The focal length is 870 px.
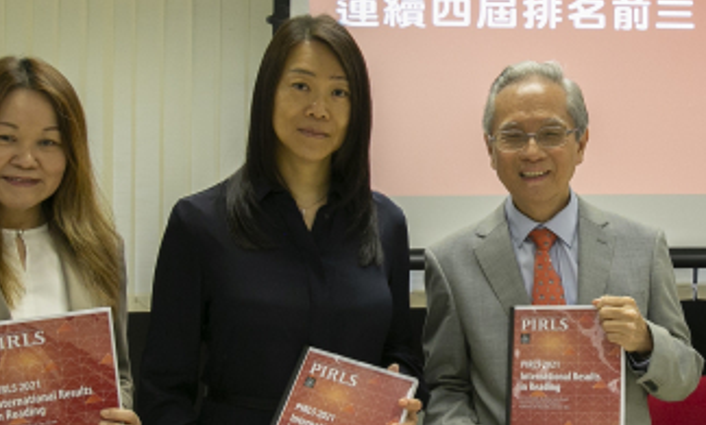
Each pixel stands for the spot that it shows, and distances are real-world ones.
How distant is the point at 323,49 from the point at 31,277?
63 centimetres

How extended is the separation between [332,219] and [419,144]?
5.65ft

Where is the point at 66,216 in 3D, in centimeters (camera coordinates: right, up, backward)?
(-49, -1, -160)

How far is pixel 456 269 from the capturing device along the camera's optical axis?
61.5 inches

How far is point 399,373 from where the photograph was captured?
4.75 feet

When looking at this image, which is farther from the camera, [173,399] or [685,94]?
[685,94]

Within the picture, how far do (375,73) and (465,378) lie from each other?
5.94 feet

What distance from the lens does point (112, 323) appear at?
1515 mm

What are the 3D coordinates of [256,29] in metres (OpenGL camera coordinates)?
(-0.35, 0.68, -3.28)

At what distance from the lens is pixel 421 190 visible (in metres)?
3.19

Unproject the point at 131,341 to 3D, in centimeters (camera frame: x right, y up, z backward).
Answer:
(-84, -49, -355)

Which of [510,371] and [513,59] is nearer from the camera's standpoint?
[510,371]

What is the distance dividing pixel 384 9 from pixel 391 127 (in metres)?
0.43

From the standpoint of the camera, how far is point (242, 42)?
3.29 metres

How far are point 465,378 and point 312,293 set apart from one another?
35cm

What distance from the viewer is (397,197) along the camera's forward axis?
3.20 metres

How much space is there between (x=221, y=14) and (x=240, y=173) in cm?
193

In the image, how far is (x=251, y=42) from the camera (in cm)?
328

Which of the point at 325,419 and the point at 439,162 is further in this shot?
the point at 439,162

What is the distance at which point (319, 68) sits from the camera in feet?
4.75

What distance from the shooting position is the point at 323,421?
1383mm
